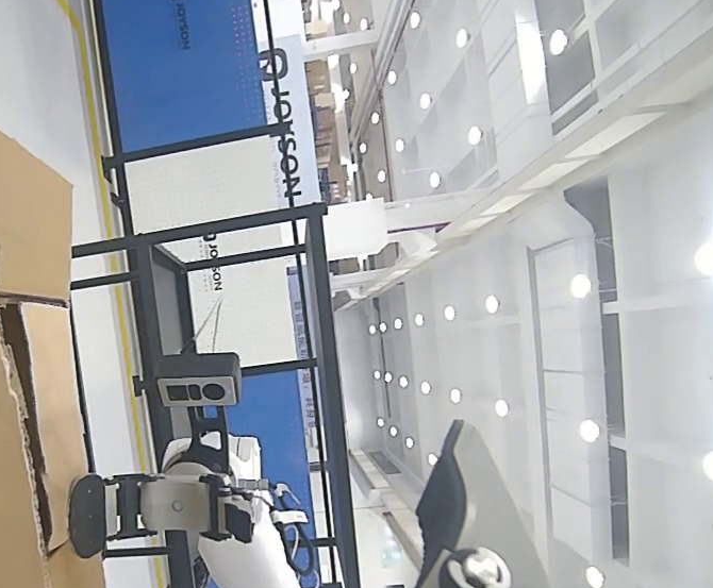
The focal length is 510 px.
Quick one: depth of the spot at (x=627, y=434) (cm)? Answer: That's 476.1 cm.
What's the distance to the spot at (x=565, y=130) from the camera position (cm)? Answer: Somewhere near 491.8 cm.
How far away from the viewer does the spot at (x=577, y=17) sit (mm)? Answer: Maybe 4798 mm.
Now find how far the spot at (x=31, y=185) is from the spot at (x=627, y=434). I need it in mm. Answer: 5178 mm or so.
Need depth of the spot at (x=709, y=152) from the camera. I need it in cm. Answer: 448.9 cm or so.
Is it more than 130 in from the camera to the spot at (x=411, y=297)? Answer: Yes
